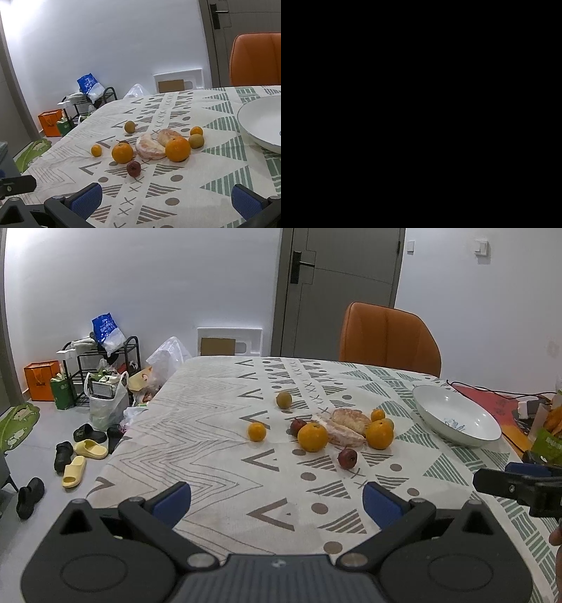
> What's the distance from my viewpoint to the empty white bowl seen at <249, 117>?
About 34 cm.
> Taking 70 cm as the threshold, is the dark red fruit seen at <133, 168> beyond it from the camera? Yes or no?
No.
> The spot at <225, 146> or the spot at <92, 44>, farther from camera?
The spot at <92, 44>.
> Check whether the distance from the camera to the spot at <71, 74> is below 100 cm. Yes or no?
No.
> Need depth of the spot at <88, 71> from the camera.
About 217 cm.
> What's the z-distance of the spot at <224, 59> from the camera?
About 162 cm.
